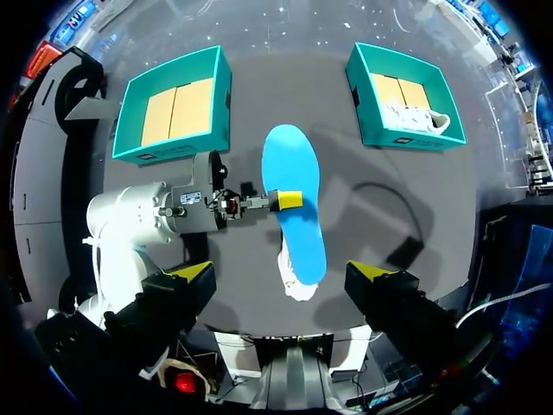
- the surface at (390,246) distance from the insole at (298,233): 0.401 m
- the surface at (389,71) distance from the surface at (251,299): 0.903 m
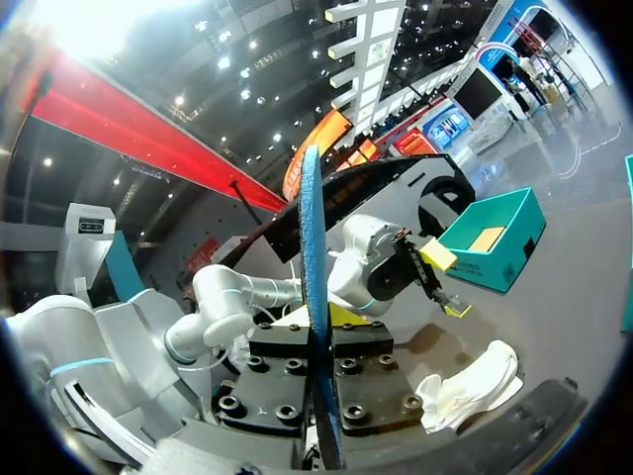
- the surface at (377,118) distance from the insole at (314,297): 8.929 m
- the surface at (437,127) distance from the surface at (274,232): 7.252 m
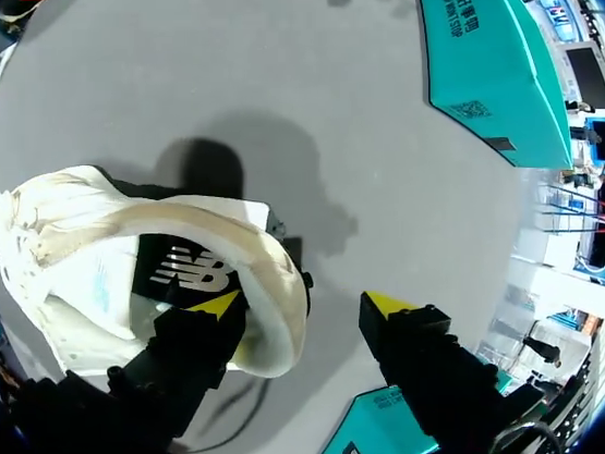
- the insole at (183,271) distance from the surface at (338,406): 0.294 m
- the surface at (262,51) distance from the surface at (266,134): 0.079 m
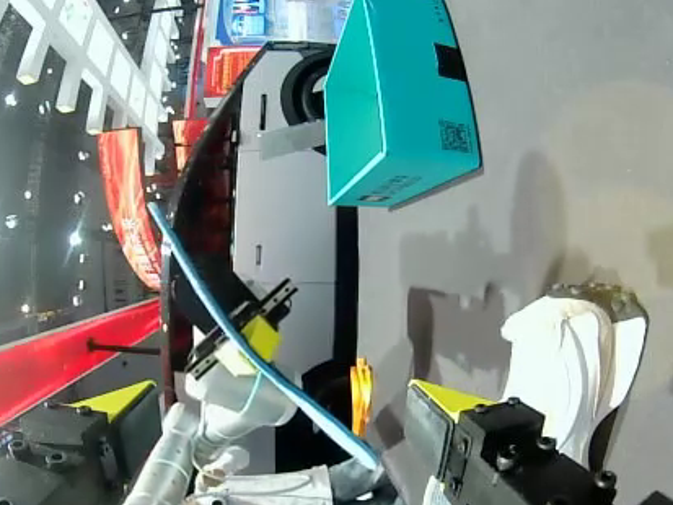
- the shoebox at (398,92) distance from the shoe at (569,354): 0.346 m
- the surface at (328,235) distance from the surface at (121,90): 7.194 m
